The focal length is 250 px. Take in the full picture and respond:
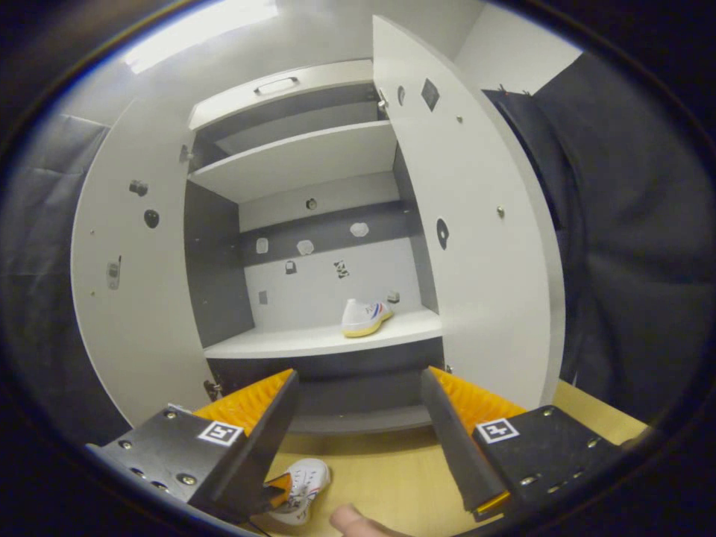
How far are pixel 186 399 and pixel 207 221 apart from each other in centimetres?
45.0

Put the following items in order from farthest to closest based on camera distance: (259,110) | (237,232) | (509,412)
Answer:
(237,232) > (259,110) > (509,412)

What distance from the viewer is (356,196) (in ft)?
2.155

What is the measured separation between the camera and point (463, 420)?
7.4 centimetres

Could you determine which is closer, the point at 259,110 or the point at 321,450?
the point at 321,450

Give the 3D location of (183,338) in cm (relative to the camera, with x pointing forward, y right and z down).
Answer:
(32.6, -31.4, 14.0)

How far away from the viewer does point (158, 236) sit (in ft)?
1.031

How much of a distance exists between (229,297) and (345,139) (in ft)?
1.698

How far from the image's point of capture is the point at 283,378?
0.125m

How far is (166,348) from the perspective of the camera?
0.277 m

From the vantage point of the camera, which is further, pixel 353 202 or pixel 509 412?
pixel 353 202

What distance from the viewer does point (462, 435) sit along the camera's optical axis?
6.3 cm

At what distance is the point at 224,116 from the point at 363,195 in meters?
0.482

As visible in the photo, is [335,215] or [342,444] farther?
[335,215]

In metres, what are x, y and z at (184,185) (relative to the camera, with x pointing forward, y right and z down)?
(0.394, -0.382, -0.211)

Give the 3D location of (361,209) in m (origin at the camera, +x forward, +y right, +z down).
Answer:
(0.654, 0.009, -0.187)

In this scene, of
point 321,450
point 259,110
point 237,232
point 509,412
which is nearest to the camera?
point 509,412

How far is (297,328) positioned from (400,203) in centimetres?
49.5

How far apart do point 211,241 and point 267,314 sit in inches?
11.07

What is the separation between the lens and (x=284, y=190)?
0.657m

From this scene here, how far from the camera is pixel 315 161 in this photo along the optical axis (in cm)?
53.9

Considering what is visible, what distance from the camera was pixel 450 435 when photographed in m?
0.073

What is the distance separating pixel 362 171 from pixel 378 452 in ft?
2.536
